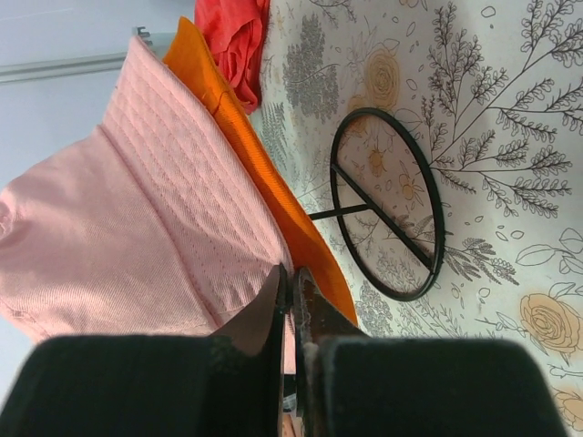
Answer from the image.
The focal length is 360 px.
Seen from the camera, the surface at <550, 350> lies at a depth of 15.6 cm.
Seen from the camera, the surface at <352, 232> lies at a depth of 32.2 cm.
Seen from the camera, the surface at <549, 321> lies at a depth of 15.3 cm.
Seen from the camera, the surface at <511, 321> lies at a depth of 17.4 cm.
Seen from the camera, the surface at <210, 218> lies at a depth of 16.0 cm.
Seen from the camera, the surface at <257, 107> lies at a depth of 49.6 cm.
